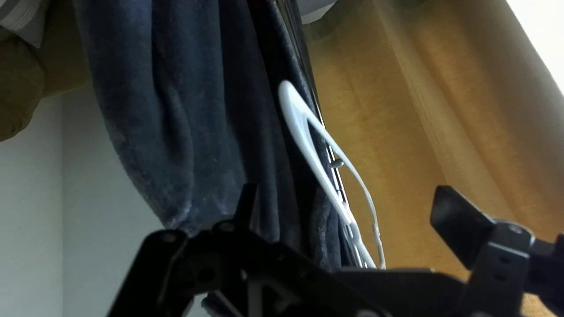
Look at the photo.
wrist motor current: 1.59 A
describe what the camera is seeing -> A tilted view past black gripper fingers of a white plastic hanger-like piece next to dark hanging fabric and a metal bar, with a tan surface on the right and a pale wall on the left.
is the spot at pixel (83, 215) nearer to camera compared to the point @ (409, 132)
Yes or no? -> no
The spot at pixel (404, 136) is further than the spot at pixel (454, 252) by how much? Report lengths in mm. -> 752 mm
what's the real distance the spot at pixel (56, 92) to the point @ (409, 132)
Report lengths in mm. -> 1137 mm
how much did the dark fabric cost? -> Can't tell its price from a photo.
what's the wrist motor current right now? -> It's reading 1.59 A.
